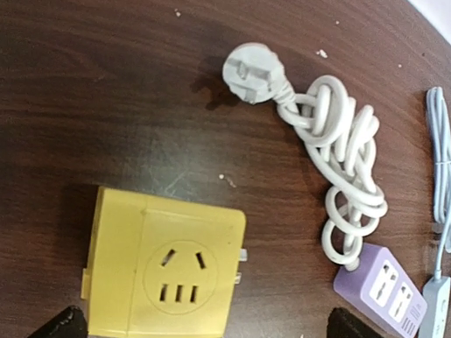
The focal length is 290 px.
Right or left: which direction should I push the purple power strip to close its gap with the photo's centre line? left
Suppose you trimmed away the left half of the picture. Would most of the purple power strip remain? yes
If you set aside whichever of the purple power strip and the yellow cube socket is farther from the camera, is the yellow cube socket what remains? yes
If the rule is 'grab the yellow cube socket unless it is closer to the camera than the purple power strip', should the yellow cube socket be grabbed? no
